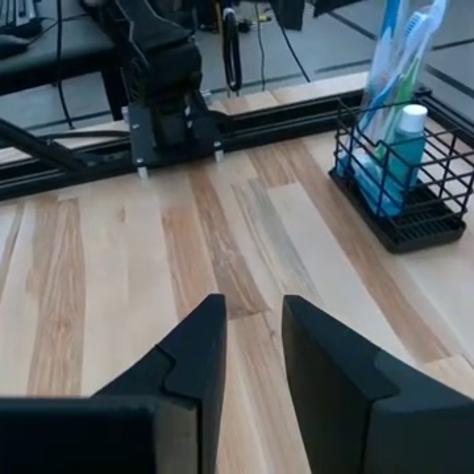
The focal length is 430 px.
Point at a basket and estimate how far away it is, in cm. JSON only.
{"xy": [407, 217], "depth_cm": 43.3}
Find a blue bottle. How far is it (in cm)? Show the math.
Position in the image: (407, 142)
Opposite edges: (371, 209), (421, 105)
Span in the image = sqrt((421 - 371)^2 + (209 - 105)^2) = 115 px
Real span ≈ 11.2 cm
Depth = focal length * real span / span in the image = 430 * 11.2 / 115 = 41.9 cm
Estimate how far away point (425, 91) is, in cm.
61.9
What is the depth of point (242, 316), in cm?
38.4
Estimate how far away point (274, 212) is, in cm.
49.2
